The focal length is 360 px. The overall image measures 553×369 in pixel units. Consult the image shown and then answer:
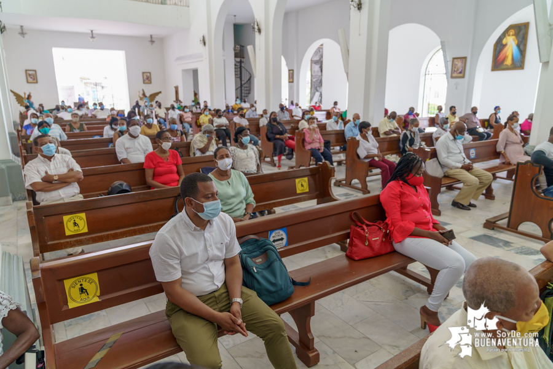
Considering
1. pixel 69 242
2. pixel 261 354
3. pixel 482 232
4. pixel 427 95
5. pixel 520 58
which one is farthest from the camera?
pixel 427 95

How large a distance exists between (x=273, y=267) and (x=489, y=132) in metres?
9.67

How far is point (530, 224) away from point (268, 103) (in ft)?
26.7

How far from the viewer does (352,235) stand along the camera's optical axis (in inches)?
110

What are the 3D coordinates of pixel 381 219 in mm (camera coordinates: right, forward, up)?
(929, 3234, -308)

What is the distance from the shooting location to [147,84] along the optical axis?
20.1 metres

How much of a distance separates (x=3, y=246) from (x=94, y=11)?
1310cm

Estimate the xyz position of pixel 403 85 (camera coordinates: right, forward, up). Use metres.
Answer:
(5.78, 16.61, 4.52)

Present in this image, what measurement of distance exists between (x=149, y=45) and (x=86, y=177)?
58.9 ft

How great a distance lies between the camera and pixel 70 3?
13648 mm

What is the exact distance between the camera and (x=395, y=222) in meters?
2.84

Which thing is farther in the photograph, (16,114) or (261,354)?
(16,114)

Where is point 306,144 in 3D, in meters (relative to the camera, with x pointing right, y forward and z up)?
(0.58, 7.11, 0.77)

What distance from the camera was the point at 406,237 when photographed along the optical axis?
279 cm

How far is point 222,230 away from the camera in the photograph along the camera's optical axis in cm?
202

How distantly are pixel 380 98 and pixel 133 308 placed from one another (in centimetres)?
729

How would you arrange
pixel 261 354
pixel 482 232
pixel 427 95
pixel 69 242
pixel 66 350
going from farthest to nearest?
pixel 427 95 → pixel 482 232 → pixel 69 242 → pixel 261 354 → pixel 66 350

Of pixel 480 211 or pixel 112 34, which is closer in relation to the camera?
pixel 480 211

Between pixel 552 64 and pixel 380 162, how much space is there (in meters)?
3.16

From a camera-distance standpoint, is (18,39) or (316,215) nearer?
(316,215)

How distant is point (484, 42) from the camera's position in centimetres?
1174

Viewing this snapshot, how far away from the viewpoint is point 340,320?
275 centimetres

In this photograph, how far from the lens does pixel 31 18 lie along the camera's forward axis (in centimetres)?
1388
